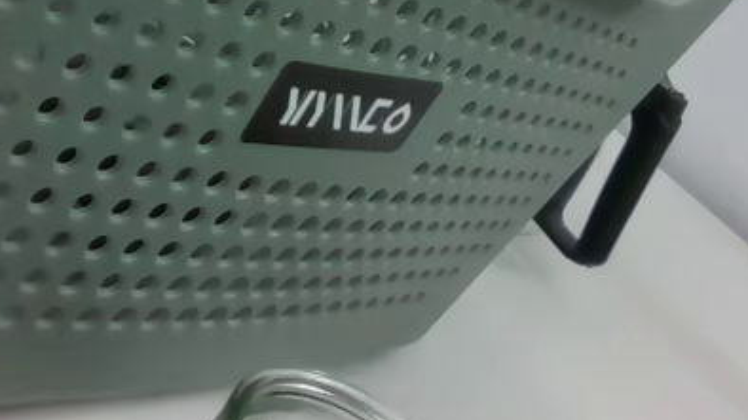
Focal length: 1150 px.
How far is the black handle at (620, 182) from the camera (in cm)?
51.4
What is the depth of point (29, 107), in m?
0.20
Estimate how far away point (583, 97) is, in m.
0.33
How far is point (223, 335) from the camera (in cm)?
29.1
